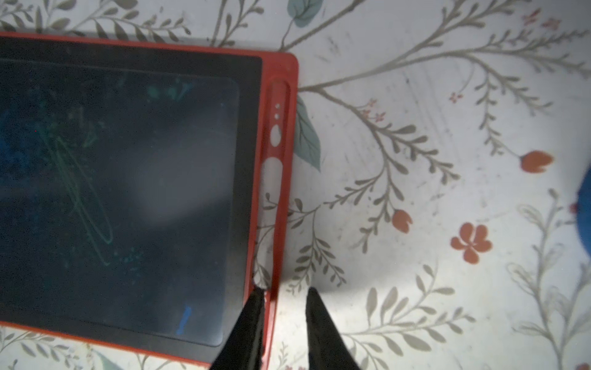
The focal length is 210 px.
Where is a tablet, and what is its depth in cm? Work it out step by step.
Location: (136, 127)
Edges: (127, 347), (149, 44)
Apparent size = sqrt((149 - 127)**2 + (347 - 44)**2) = 304 px
Actual size ~ 14.2 cm
Depth = focal length * actual size / apparent size = 210 * 14.2 / 304 = 9.8 cm
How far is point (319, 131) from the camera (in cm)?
9.2
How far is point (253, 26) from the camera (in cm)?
9.0
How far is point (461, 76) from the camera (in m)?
0.085
